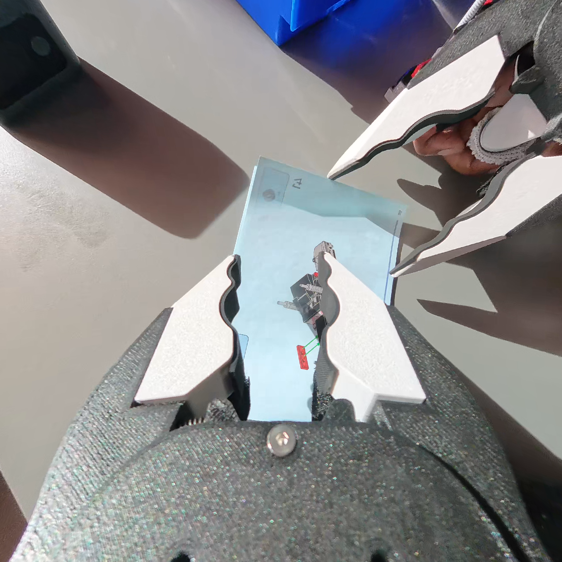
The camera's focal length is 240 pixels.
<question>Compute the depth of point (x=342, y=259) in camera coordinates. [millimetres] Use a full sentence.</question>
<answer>From the viewpoint of this photo, point (x=342, y=259) is 187 mm away.</answer>
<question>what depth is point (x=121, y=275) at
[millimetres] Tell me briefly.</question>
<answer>The camera is separated from point (x=121, y=275) by 163 mm.</answer>
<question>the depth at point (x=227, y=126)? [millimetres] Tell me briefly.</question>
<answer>In camera coordinates, point (x=227, y=126) has a depth of 191 mm.</answer>
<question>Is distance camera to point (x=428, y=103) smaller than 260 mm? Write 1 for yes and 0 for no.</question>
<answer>1</answer>
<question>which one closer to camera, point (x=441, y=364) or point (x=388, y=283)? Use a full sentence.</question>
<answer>Between point (x=388, y=283) and point (x=441, y=364), the nearer to the camera turns out to be point (x=441, y=364).</answer>
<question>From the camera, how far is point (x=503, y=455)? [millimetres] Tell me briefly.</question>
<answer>From the lens, point (x=503, y=455) is about 51 mm away.</answer>
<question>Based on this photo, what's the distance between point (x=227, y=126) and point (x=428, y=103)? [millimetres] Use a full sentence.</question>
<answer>The segment joining point (x=227, y=126) and point (x=428, y=103) has a length of 141 mm.</answer>
